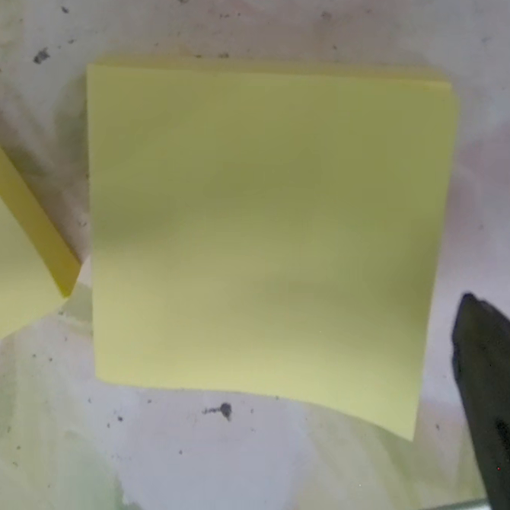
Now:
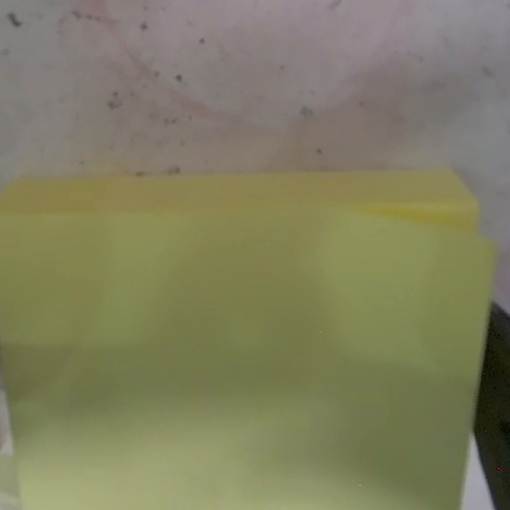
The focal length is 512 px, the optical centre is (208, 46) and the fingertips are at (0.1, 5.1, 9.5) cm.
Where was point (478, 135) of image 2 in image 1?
[458, 43]
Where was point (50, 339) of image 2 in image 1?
[128, 164]
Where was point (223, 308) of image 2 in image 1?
[257, 146]
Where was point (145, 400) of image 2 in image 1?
[198, 211]
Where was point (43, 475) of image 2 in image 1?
[115, 272]
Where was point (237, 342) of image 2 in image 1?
[266, 173]
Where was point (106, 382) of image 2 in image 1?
[170, 196]
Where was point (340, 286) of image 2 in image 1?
[344, 135]
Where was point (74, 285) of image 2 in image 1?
[150, 122]
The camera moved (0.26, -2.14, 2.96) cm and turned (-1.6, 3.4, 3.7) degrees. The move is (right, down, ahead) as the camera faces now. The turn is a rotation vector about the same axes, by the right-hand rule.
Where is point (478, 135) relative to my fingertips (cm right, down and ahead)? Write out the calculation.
Match in image 1: (458, 43)
Lens distortion: small
Corrected for the turn = (458, 43) rotated by (1.6, -3.4, -3.7) degrees = (420, 14)
Shift in y = 14 - 135 = -121 px
Pixels from centre = 14 - 46 = -32 px
Depth = (focal length · move down - pixels from centre · move ahead) / shift = (512 · (-2.14) - (-32) · 2.96) / (-121) = (-1095.68 - (-94.72)) / (-121) = -1000.96 / (-121) = 8.3 cm
Right of the camera = (x - centre x) · depth / focal length = (478 - 208) · 8.3 / 512 = 4.4 cm
Down from the camera = (y - centre y) · depth / focal length = (135 - 46) · 8.3 / 512 = 1.4 cm
From the fingertips = (right, down, depth) - fingertips = (4.4, 1.4, 8.3) - (0.1, 5.1, 9.5) = (4.3, -3.7, -1.2) cm
Between the fingers? no
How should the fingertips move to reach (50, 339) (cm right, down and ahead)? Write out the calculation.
Match in image 1: (128, 164)
Lens distortion: small
Corrected for the turn = (128, 164) rotated by (1.6, -3.4, -3.7) degrees = (105, 156)
Shift in y = 156 - 339 = -183 px
Pixels from centre = 156 - 46 = 110 px
Depth = (focal length · move down - pixels from centre · move ahead) / shift = (512 · (-2.14) - 110 · 2.96) / (-183) = (-1095.68 - 325.6) / (-183) = -1421.28 / (-183) = 7.8 cm
Right of the camera ≈ -2.4 cm
Down from the camera ≈ 4.2 cm
From the fingertips = (right, down, depth) - fingertips = (-2.4, 4.2, 7.8) - (0.1, 5.1, 9.5) = (-2.5, -0.9, -1.7) cm
Between the fingers? maybe
